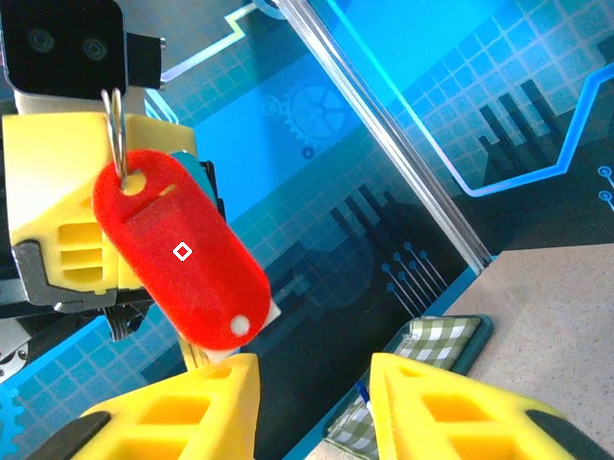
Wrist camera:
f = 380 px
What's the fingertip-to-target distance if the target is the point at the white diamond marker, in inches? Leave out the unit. 1.8
